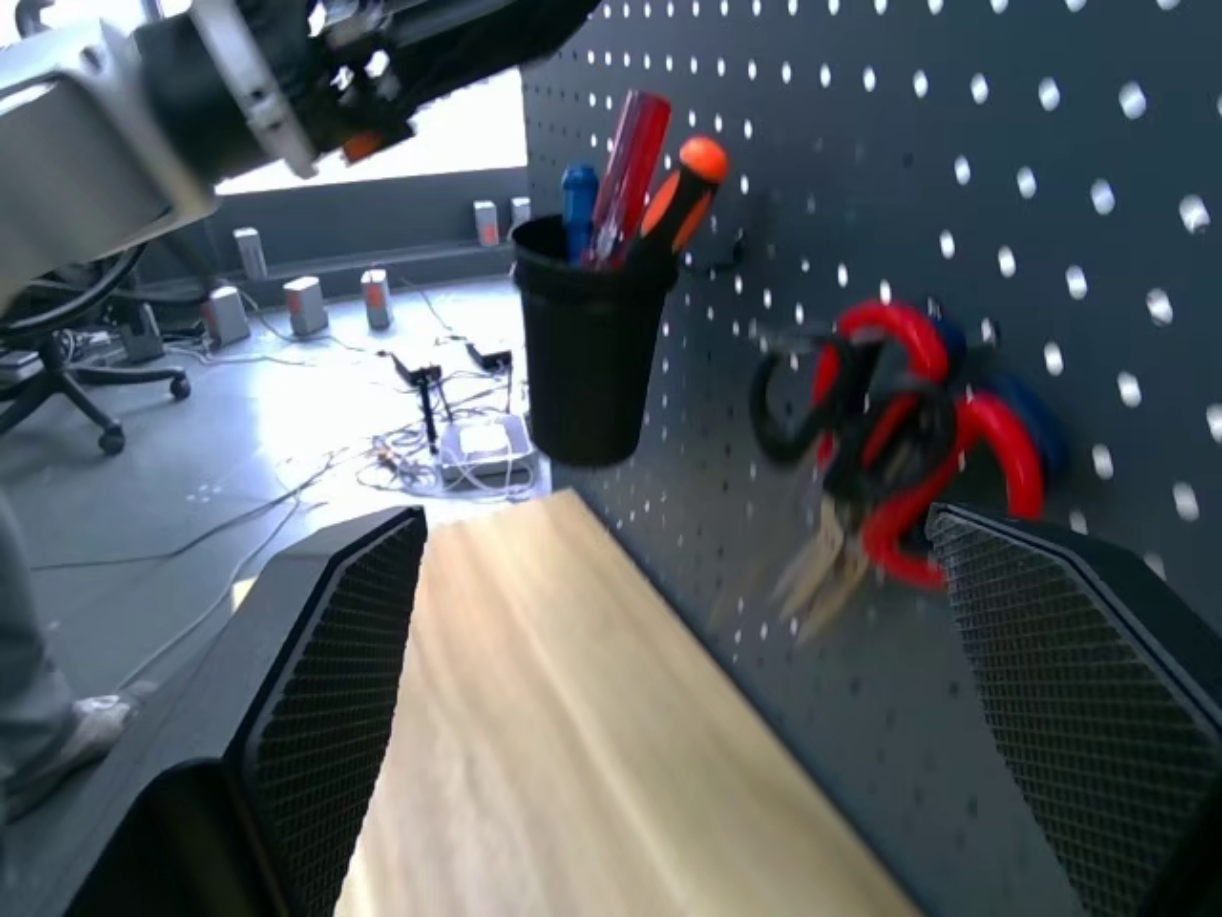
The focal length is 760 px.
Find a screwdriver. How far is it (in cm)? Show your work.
Location: (680, 205)
Opposite edges: (650, 259), (715, 142)
Span in the image = sqrt((715 - 650)**2 + (259 - 142)**2) = 134 px
Physical span ~ 5.3 cm
Distance = focal length * physical span / span in the image = 760 * 5.3 / 134 = 30.1 cm
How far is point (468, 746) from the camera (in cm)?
45.0
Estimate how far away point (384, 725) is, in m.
0.086
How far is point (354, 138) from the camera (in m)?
0.241
